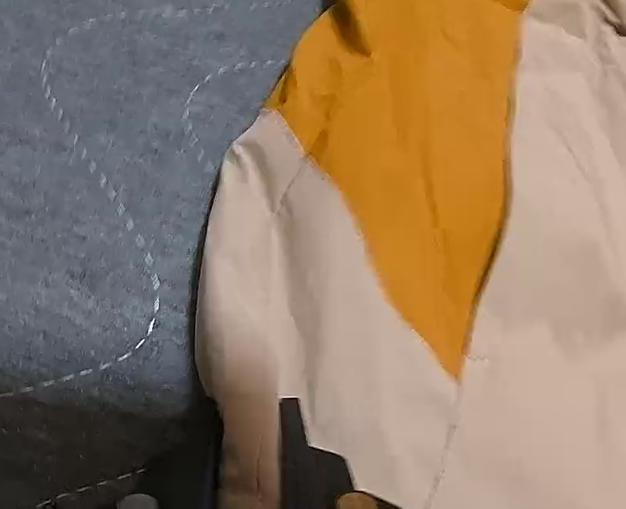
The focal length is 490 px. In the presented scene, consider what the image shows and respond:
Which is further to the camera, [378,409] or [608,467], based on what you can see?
[608,467]

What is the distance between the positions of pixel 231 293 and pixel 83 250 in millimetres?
47

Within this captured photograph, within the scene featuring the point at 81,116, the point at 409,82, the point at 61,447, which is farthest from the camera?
the point at 409,82

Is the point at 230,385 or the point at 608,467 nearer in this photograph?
the point at 230,385

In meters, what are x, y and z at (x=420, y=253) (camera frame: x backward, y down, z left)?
(-0.154, -0.001, -0.035)

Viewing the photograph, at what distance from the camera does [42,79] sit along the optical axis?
5.48 inches

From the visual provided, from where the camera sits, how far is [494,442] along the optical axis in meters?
0.161

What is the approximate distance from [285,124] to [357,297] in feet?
0.198

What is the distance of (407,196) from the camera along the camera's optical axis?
0.158 metres

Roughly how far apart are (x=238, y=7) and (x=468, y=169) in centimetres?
11.3

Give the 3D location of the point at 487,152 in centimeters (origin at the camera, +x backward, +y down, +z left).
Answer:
(-19.4, -4.3, -7.5)

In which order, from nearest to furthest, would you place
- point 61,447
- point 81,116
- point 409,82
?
point 61,447 → point 81,116 → point 409,82

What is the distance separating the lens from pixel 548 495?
0.164 meters

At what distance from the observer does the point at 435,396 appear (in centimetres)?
14.6

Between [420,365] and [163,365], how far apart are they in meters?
0.076

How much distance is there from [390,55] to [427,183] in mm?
54

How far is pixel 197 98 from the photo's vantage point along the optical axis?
0.160m

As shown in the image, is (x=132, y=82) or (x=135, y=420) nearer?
(x=135, y=420)

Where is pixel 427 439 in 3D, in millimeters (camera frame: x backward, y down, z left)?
(-142, 57, -37)

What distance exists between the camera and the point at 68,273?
0.417ft

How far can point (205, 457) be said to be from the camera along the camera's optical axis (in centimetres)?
8.8

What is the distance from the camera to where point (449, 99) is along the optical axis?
0.190 m

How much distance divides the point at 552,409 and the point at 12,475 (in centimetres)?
19.5
